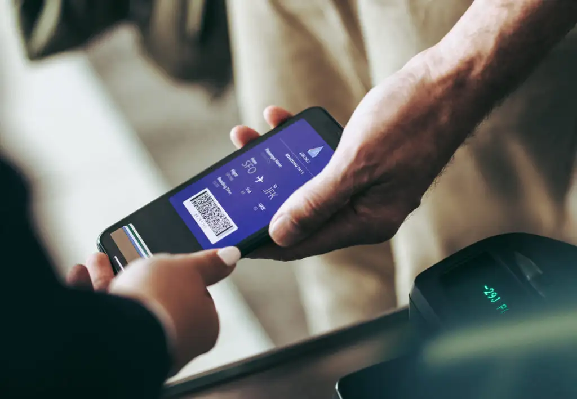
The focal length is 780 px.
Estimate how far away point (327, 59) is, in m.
0.515
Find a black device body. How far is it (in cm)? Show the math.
Position in the image: (173, 225)
Edge pixels: (111, 259), (336, 121)
Size in the image = sqrt((336 - 111)^2 + (259 - 121)^2) = 264 px
Physical size ≈ 14.0 cm
Depth = focal length * physical size / size in the image = 780 * 14.0 / 264 = 41.4 cm
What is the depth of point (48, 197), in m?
0.575
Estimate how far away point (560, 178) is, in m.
0.471
